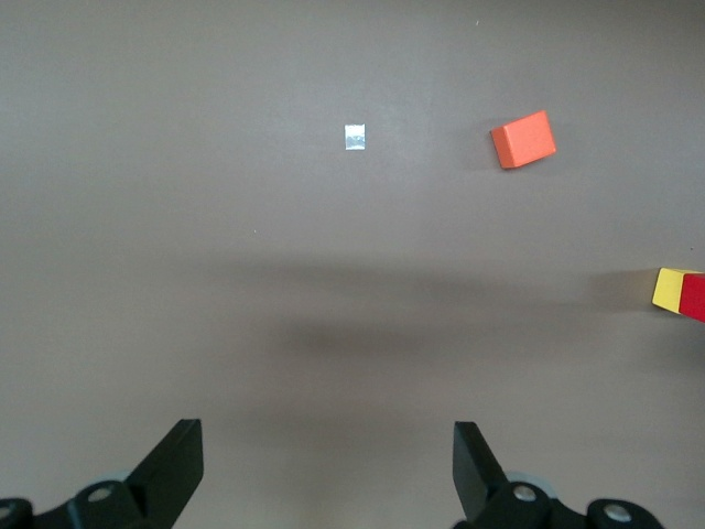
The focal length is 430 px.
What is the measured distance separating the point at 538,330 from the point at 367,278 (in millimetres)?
241

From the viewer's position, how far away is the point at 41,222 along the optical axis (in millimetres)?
551

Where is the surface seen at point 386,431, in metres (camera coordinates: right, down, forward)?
(0.043, 0.229, 0.603)

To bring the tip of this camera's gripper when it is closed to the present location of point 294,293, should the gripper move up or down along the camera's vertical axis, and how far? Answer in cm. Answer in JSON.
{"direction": "up", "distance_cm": 3.0}

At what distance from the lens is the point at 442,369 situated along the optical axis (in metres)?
0.584

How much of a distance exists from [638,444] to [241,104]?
711mm

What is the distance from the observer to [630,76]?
20.02 inches

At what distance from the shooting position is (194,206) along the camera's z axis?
0.545 meters

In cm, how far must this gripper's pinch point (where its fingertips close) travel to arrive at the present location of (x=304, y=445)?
48.9

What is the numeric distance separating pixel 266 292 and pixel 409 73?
32.8cm

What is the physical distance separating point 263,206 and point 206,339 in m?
0.199

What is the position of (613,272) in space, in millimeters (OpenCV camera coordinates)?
(337, 5, 556)

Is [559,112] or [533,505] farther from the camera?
[559,112]

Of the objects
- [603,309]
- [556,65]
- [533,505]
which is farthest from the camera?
[603,309]

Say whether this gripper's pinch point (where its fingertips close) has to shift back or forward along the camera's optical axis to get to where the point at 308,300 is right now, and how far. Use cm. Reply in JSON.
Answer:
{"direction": "forward", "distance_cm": 40.4}

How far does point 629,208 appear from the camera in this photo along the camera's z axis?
0.539 meters

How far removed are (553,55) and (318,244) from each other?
364mm

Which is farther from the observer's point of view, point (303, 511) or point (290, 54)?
point (303, 511)

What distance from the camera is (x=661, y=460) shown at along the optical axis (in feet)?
1.994

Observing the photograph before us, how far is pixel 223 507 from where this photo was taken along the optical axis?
632 mm

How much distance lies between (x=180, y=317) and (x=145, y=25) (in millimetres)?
363

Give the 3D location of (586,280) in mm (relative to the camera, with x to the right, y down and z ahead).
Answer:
(303, 15, 558)

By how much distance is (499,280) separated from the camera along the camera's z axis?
1.836 ft

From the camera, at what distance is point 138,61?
1.676 feet

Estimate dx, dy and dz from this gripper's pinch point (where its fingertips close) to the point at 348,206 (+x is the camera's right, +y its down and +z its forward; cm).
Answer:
(0.1, -14.2, 37.9)

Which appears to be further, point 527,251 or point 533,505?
point 527,251

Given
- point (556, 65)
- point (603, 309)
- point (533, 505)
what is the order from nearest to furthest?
point (533, 505), point (556, 65), point (603, 309)
